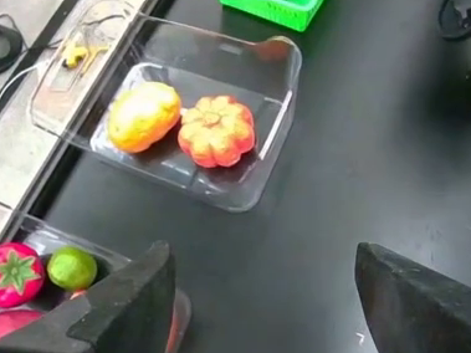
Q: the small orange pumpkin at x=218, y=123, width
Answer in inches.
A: Around 3.1 inches, I'd say.
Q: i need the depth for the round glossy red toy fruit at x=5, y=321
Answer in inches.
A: 15.6 inches.
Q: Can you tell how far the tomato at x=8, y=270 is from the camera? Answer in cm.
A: About 40.9 centimetres from the camera.
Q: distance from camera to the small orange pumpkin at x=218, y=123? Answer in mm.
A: Approximately 418 millimetres.
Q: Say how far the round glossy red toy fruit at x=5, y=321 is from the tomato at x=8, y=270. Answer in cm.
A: Roughly 5.0 centimetres in a straight line.
